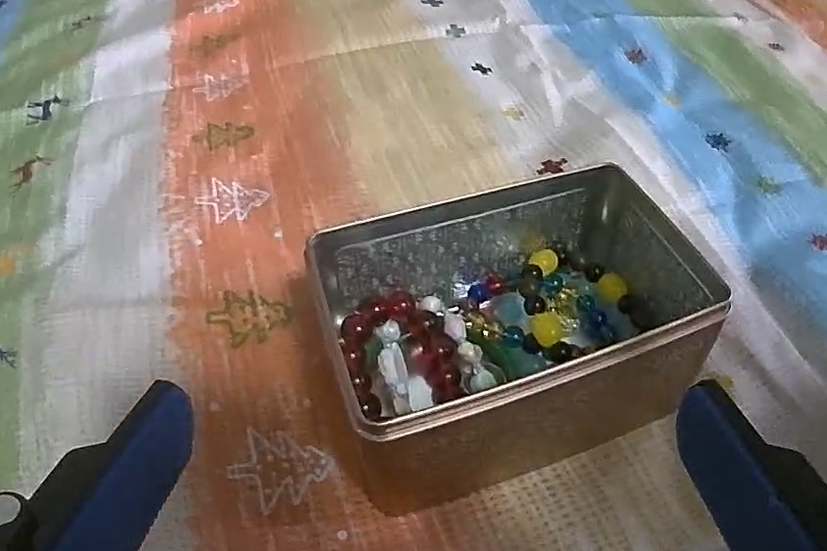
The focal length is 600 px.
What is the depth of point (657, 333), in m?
0.191
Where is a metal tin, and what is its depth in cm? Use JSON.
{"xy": [431, 456], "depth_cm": 18.3}
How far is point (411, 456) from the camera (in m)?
0.179
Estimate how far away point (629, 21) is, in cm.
52.1
